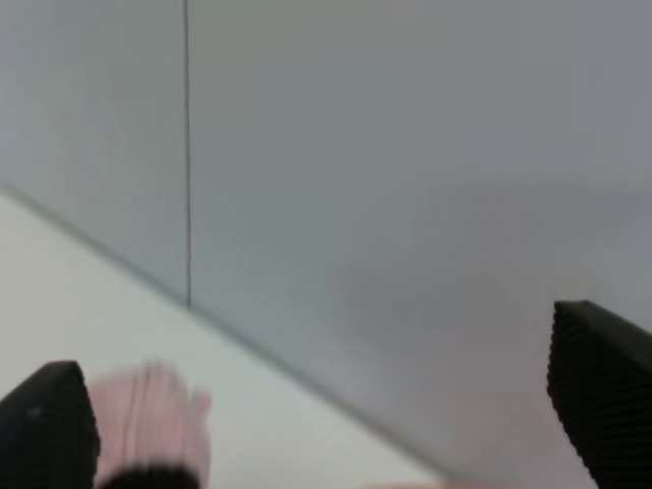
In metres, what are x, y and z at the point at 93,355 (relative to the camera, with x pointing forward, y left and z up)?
(0.480, 0.179, -0.083)

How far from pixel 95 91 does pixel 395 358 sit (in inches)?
13.27

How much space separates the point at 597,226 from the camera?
0.300 metres

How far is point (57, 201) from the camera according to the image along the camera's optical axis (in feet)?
2.112

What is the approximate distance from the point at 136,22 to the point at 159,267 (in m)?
0.214

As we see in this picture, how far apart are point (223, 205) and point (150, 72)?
114 millimetres

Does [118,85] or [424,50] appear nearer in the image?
[424,50]

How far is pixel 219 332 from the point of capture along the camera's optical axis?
1.728 feet

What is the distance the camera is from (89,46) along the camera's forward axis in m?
0.507

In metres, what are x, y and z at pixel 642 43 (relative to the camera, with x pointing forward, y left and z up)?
(0.256, -0.132, 0.085)

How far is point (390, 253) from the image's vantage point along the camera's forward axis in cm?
39.0

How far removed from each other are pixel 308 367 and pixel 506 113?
0.256 metres

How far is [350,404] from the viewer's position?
460 millimetres

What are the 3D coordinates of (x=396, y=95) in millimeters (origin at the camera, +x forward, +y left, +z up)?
(342, -41, 85)

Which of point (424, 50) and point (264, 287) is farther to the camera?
point (264, 287)

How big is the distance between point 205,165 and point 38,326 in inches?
7.52

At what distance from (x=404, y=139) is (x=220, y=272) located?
224 millimetres

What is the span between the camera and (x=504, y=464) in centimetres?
39.6

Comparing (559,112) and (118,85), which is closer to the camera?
(559,112)

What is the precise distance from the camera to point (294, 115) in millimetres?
395

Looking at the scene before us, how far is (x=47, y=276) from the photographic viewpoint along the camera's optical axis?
565mm
